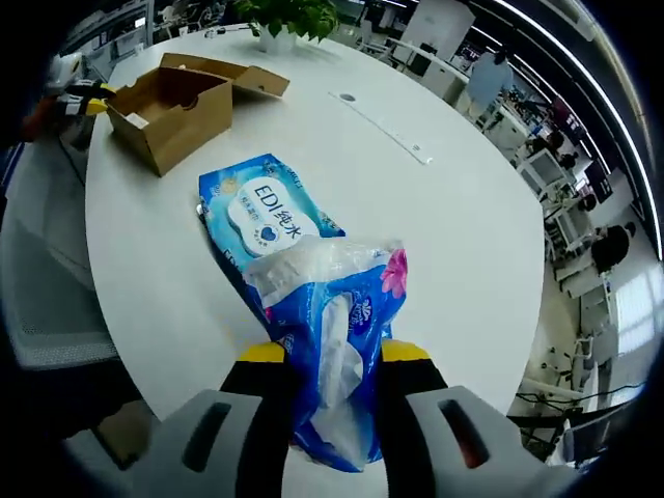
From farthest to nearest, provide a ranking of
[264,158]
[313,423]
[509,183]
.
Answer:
[509,183] > [264,158] > [313,423]

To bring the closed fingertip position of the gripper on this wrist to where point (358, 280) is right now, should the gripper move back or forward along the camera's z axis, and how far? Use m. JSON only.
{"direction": "back", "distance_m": 0.036}

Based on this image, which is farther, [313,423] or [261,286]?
[261,286]

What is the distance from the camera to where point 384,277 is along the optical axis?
95 mm

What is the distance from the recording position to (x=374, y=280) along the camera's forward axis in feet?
0.30

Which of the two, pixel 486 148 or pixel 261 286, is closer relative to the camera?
pixel 261 286

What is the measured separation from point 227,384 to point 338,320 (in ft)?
0.17

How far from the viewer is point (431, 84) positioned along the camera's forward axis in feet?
7.07

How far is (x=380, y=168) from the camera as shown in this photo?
1.138 feet

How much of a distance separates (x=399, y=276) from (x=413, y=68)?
15.380ft

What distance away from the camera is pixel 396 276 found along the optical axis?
0.323ft

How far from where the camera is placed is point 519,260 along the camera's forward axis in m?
0.37

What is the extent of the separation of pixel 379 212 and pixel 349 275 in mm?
226

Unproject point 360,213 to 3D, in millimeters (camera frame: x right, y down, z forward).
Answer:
(37, -44, 293)

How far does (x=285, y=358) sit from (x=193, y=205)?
0.780 feet

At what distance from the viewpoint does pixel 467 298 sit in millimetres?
280

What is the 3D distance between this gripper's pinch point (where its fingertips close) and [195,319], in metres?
0.16

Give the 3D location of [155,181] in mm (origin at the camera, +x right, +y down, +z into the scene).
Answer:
(-259, -94, 231)

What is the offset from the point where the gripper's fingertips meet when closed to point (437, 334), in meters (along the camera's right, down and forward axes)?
(0.123, 0.059, 0.115)

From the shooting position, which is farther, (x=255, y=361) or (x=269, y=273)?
(x=269, y=273)

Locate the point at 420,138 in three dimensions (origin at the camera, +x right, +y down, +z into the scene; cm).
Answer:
(20.7, -25.3, 44.5)

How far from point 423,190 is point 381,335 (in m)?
0.33

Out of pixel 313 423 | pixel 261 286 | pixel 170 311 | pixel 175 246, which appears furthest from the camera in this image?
pixel 175 246

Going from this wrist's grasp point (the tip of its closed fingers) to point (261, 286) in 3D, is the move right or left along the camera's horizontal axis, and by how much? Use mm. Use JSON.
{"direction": "left", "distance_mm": 45}

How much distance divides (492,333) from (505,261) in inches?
6.56

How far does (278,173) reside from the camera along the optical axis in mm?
248

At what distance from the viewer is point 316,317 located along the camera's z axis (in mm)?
83
